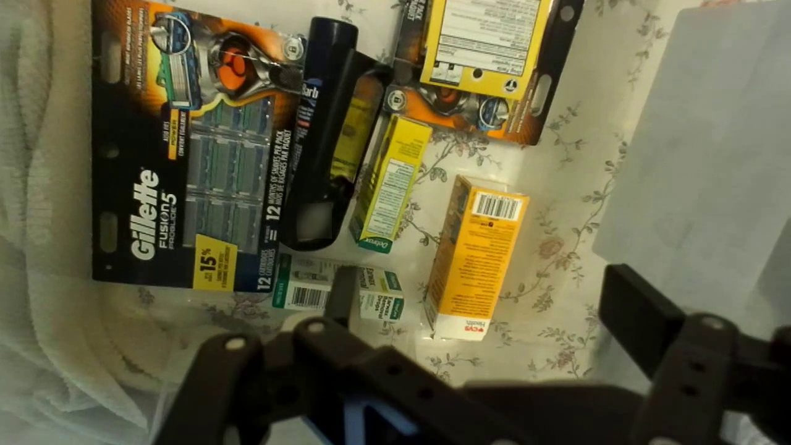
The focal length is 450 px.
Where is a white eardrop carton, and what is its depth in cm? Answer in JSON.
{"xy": [309, 284], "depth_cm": 35.2}
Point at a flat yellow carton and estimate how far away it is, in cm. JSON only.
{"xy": [485, 42], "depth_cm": 31.1}
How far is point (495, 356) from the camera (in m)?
0.46
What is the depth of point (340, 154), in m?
0.33
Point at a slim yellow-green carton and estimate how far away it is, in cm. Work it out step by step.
Pixel: (392, 185)
Endpoints: (364, 248), (408, 119)
Size in pixels = √((408 − 364)² + (248 − 119)²) = 136 px
Physical size ≈ 10.3 cm
Depth = focal length × physical size / size in pixels = 450 × 10.3 / 136 = 34.1 cm
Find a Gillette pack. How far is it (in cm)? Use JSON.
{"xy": [142, 123], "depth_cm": 30.9}
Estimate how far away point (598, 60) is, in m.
0.37
